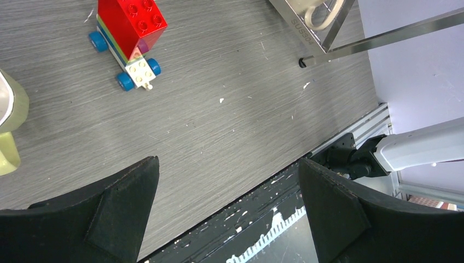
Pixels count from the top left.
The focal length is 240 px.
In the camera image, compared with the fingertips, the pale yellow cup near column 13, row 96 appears higher.
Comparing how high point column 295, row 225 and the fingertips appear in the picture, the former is lower.
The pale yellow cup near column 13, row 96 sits 21.4 centimeters from the gripper's fingertips.
